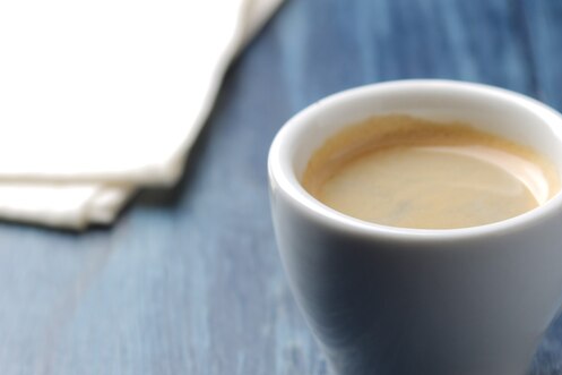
Is the white ceramic cup farther from the camera than the coffee, or is it the other way around?
I think the coffee.
From the image, estimate how long the coffee really is. Report lengths in m. Roughly is fine.
That's around 0.06 meters.
